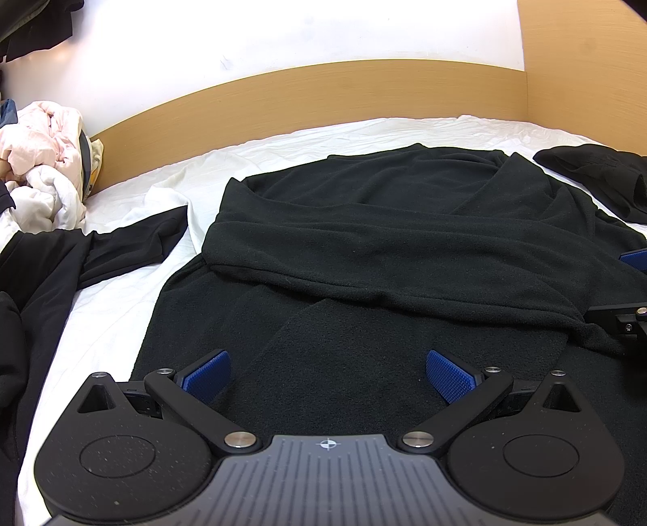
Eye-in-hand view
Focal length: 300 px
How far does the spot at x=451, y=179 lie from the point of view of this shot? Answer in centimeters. 33.7
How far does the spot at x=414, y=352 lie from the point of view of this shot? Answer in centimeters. 14.7
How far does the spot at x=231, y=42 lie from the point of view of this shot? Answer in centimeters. 70.3
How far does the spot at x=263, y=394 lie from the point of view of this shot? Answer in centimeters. 13.9
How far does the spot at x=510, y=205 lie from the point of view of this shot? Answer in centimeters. 25.0
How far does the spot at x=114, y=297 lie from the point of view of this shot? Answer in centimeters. 24.5
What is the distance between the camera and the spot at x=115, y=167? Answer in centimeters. 84.7
